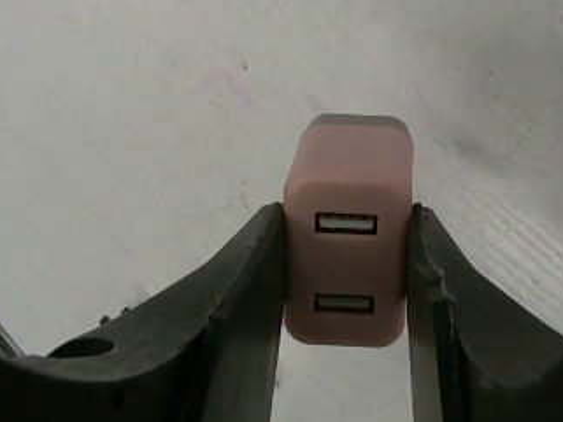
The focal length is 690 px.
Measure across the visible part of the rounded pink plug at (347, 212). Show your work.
Real span ~ 5.2 cm
Endpoints: (341, 346), (352, 115)
Apparent span = sqrt((352 - 341)**2 + (346 - 115)**2) = 231 px
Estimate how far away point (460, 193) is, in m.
0.25
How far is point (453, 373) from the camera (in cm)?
6.4
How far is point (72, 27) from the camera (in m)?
0.32
